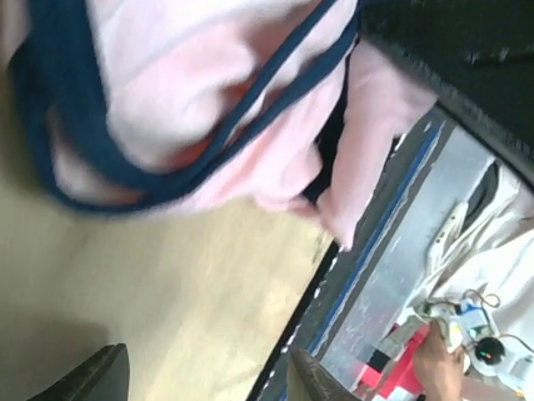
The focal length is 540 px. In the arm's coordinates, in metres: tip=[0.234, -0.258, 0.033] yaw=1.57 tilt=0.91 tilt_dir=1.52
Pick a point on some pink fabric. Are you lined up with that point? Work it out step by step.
Pink fabric: pixel (191, 23)
Going straight down, the gripper lands at: (143, 311)
Error right in the picture ~ 0.017 m
Error up in the picture ~ 0.082 m
Picture right, in the arm's axes = (cos(yaw), sin(yaw)) = (cos(1.57), sin(1.57)) = (0.001, 1.000)
Picture up, in the arm's axes = (-sin(yaw), cos(yaw)) = (-1.000, 0.001)
Move = error right * picture right + error up * picture up = 0.017 * (0.001, 1.000) + 0.082 * (-1.000, 0.001) = (-0.082, 0.017) m
Goal = tip + move = (0.234, -0.258) + (-0.082, 0.017) = (0.152, -0.241) m
Length of the move = sqrt((-0.082)**2 + 0.017**2) = 0.084 m
Lined up (within 0.02 m)? 0.084 >= 0.02, so no
